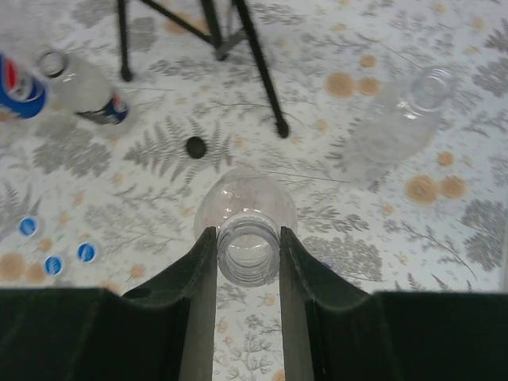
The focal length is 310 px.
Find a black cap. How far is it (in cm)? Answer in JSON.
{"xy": [196, 147], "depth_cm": 42.8}
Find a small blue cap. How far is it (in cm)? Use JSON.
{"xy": [28, 225], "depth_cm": 42.0}
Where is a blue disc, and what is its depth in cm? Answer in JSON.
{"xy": [87, 250], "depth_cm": 42.4}
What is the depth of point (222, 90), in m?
0.450
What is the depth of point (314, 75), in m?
0.444
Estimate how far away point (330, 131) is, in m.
0.430
